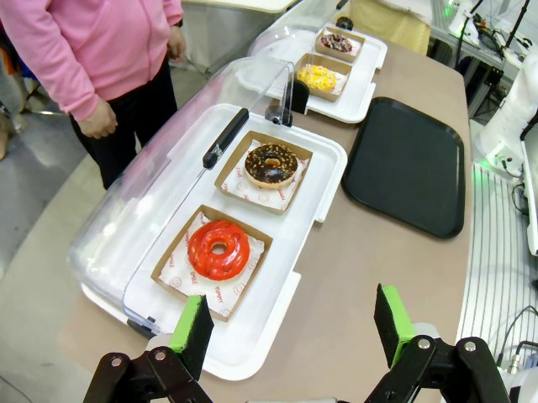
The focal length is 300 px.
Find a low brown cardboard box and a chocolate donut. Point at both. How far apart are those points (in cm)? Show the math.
Low brown cardboard box: at (337, 66), depth ≈ 73.3 cm
Chocolate donut: at (271, 163), depth ≈ 53.4 cm
Gap in the image plane ≈ 34.1 cm
Depth gap = 73.3 − 53.4 = 19.9 cm
Straight-line distance = √(gap in the image plane² + depth gap²) = √(34.1² + 19.9²) = 39.5 cm
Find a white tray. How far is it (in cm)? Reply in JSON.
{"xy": [350, 108], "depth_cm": 66.4}
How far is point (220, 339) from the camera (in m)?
0.40
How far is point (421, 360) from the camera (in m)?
0.08
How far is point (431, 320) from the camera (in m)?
0.43
